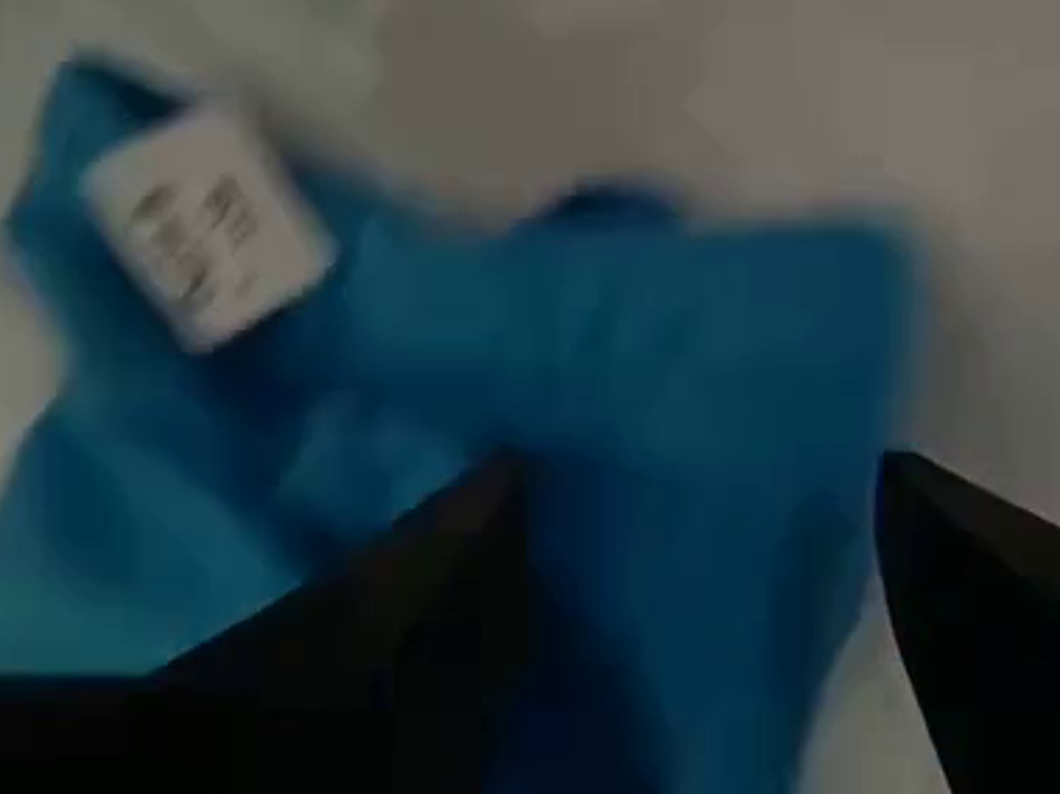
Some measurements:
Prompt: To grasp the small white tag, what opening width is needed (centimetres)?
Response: 4.3cm.

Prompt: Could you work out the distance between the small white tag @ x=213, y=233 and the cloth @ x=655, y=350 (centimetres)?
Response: 10.7cm.

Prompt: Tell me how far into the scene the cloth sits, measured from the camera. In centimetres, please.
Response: 18.4cm.

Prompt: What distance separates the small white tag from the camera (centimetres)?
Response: 20.8cm.

